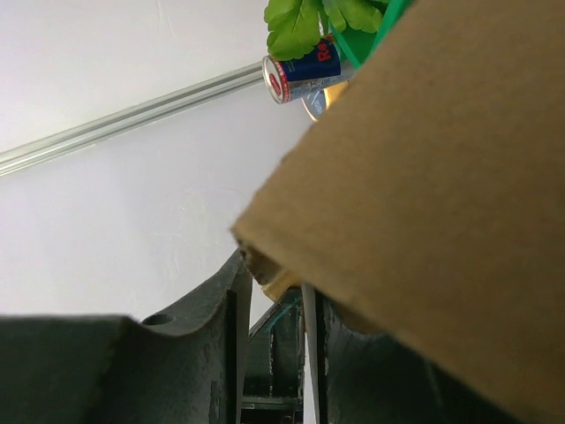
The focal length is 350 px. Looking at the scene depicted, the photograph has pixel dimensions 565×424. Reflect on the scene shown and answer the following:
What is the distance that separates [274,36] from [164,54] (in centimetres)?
32.6

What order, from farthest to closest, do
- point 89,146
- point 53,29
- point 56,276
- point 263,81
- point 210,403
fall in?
point 263,81
point 89,146
point 56,276
point 53,29
point 210,403

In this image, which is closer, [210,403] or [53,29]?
[210,403]

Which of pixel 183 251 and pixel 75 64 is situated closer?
pixel 75 64

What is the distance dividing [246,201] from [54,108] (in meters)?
0.38

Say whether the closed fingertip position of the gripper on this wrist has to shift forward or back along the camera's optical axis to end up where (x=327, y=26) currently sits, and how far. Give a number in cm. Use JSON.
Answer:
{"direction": "forward", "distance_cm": 20.1}

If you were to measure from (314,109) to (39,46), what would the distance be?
0.40m

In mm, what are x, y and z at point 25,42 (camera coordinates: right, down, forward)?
(-345, -229, 461)

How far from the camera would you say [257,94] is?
74.0cm

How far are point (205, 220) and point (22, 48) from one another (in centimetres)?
37.6

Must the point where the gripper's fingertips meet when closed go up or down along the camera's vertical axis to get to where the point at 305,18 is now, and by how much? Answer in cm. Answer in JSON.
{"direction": "up", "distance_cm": 20.9}

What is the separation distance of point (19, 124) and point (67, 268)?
26.5 centimetres

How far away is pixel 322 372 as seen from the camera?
0.10m

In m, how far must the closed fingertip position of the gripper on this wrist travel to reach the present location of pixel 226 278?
0.04

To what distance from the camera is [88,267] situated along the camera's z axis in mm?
632

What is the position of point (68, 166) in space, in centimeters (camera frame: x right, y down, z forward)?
(-41.5, -9.0, 66.9)

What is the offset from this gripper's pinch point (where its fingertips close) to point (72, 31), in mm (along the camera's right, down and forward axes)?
(-287, -270, 325)

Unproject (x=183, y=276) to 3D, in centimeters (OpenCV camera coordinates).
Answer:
(-18.2, 12.0, 64.2)

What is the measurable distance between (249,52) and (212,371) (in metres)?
0.70

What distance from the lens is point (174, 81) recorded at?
663 mm

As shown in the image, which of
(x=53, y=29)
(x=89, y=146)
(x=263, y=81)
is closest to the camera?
(x=53, y=29)

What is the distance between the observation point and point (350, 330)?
0.06 meters

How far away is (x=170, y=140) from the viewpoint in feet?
2.30

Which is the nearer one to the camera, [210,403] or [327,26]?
[210,403]

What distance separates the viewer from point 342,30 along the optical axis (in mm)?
336

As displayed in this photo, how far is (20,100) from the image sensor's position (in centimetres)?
54.8

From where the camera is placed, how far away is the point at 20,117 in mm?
581
